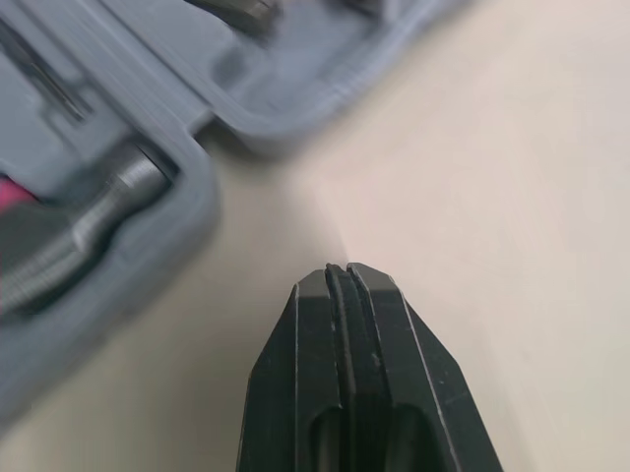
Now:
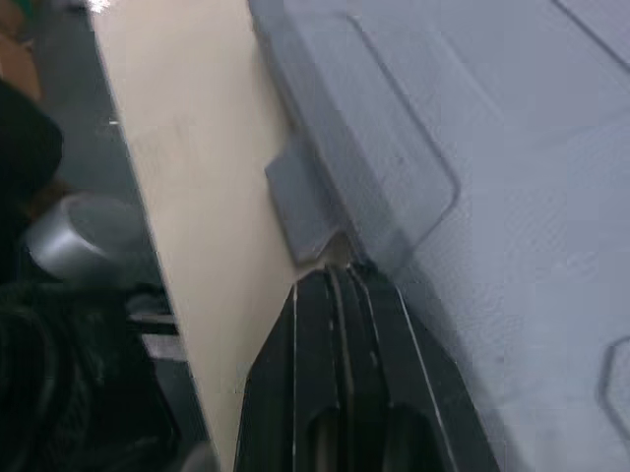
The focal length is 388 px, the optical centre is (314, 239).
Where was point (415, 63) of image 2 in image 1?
out of view
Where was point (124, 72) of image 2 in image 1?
out of view
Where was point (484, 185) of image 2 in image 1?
out of view
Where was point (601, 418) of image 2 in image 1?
out of view
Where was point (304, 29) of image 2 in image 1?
out of view
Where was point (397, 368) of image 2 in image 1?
on the gripper
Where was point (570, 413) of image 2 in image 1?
out of view
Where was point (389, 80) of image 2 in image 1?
out of view
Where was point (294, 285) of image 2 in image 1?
on the gripper
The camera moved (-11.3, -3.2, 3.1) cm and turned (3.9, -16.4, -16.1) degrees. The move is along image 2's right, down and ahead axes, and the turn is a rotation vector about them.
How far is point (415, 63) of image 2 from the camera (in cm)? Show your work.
In image 1: out of view, so can't triangulate
Depth by eye ~ 10.8 cm
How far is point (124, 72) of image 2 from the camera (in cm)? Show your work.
In image 1: out of view, so can't triangulate
Depth by eye ~ 17.8 cm
